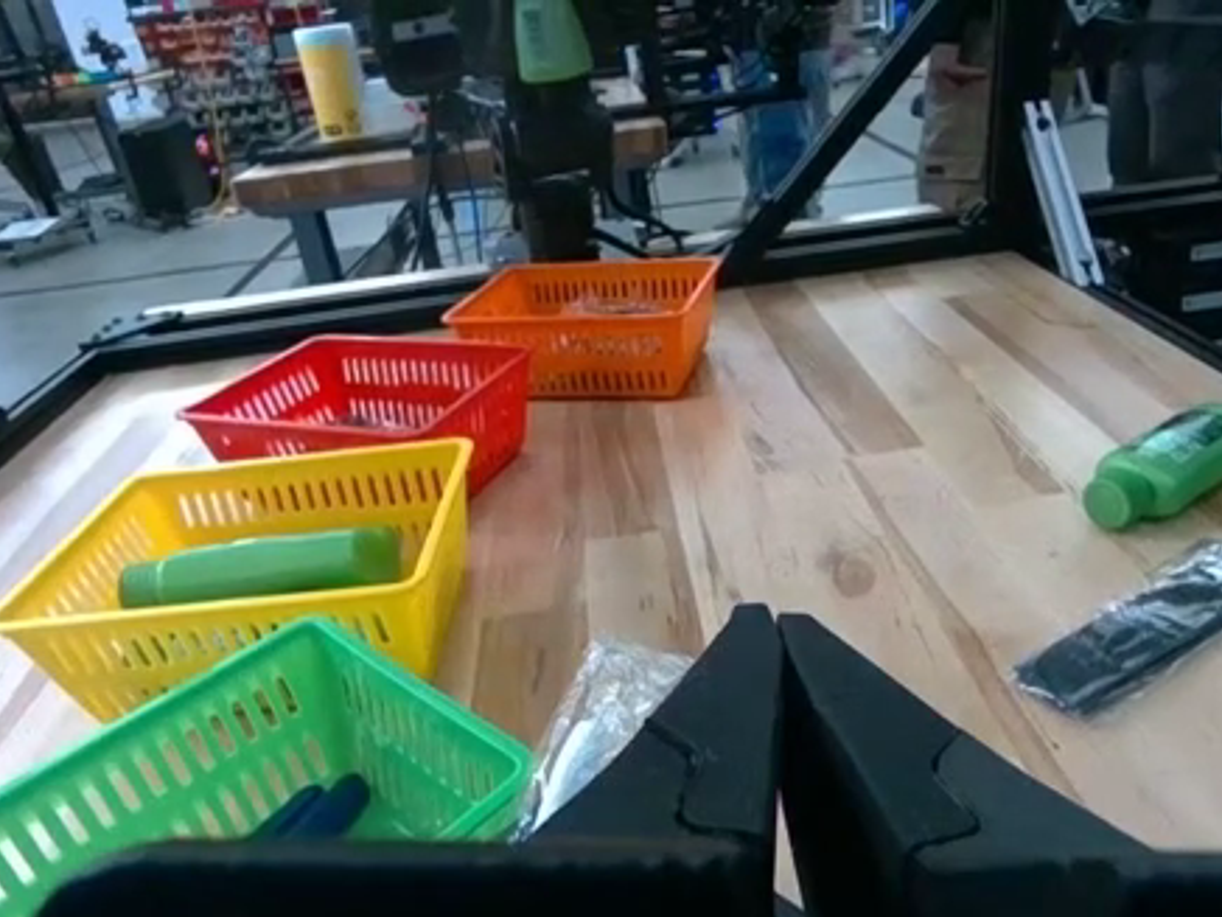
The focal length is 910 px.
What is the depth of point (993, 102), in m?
0.808
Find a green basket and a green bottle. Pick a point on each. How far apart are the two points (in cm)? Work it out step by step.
Green basket: pixel (306, 713), depth ≈ 32.7 cm
Green bottle: pixel (1172, 464), depth ≈ 43.4 cm
Difference across the image ≈ 38.3 cm
Depth difference = 43.4 − 32.7 = 10.7 cm
Distance = √(difference across the image² + depth difference²) = √(38.3² + 10.7²) = 39.8 cm
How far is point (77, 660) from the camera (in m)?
0.365
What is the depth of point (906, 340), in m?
0.691
